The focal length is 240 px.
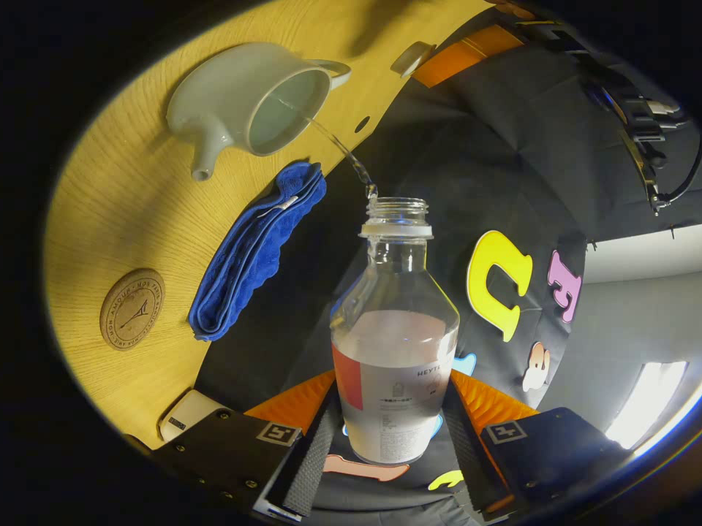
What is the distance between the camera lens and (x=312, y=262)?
46.4 centimetres

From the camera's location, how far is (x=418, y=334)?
3.25 inches

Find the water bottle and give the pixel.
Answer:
(395, 351)

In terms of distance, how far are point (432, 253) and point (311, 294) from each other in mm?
302

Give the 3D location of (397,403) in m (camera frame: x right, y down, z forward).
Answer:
(0.017, 0.069, 0.083)

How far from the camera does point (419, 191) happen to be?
588 millimetres

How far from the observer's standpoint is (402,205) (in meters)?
0.092

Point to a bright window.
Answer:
(652, 405)

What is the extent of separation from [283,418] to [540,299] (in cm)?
90.7

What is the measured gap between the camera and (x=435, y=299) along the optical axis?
0.093 m

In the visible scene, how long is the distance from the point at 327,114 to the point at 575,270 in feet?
3.356

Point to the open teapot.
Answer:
(250, 98)

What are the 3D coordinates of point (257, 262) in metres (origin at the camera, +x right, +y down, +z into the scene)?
(-0.133, -0.001, 0.312)

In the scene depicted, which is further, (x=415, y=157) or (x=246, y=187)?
(x=415, y=157)

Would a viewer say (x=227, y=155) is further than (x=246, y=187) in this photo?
No

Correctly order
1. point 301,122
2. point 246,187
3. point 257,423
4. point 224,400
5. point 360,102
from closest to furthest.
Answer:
point 257,423, point 301,122, point 246,187, point 360,102, point 224,400

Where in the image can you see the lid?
(411,58)

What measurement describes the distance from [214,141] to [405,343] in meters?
0.107

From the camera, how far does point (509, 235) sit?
0.601 m

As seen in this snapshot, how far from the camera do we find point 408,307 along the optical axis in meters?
0.089

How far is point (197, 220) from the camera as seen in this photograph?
17.1 cm
